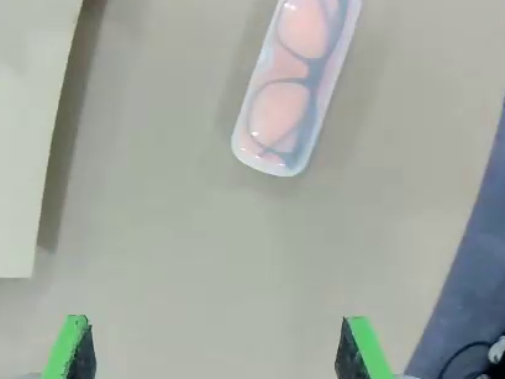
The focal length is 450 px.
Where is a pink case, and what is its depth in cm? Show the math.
Pixel: (298, 70)
Edges: (258, 58), (335, 85)
Apparent size = √((335 − 258)² + (85 − 58)²) = 82 px
Real size ≈ 6.5 cm
Distance from the camera = focal length × real size / apparent size = 450 × 6.5 / 82 = 35.7 cm
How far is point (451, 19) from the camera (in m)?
0.323
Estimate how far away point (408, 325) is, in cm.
39.2
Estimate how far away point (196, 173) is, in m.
0.356
